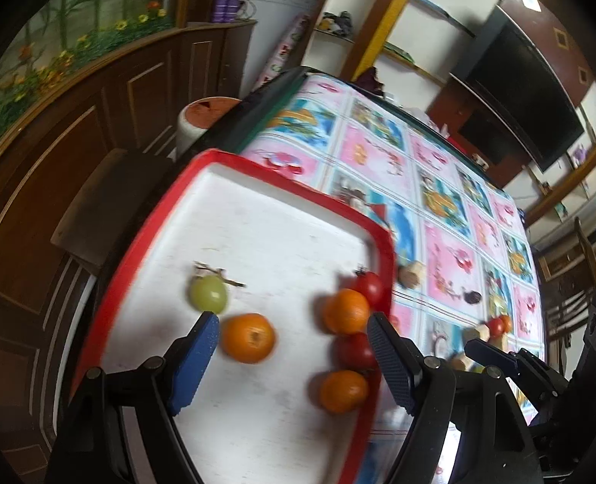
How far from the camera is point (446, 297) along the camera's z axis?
245 mm

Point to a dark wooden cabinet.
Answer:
(67,146)

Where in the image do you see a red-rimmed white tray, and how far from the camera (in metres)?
(258, 223), 0.205 metres

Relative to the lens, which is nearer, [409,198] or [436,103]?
[409,198]

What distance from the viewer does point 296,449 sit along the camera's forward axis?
12.4cm

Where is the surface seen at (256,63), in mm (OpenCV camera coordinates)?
(-273, -1219, 1242)

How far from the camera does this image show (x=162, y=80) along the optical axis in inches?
29.73

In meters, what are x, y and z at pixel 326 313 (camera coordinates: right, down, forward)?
(0.022, 0.054, 0.172)

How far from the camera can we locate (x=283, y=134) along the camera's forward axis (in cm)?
28.2

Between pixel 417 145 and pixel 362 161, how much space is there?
227 millimetres

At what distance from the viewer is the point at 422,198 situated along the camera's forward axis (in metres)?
0.329

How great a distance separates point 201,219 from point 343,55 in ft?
4.735

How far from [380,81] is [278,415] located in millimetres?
1634

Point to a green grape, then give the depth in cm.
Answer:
(208,294), 14.2 cm

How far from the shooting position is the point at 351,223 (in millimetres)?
229

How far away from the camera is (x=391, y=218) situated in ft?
0.915

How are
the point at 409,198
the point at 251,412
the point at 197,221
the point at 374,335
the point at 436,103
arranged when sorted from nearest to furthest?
1. the point at 374,335
2. the point at 251,412
3. the point at 197,221
4. the point at 409,198
5. the point at 436,103

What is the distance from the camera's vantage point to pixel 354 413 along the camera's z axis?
14.5 centimetres

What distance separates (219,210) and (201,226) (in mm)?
23

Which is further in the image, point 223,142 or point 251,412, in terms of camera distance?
point 223,142
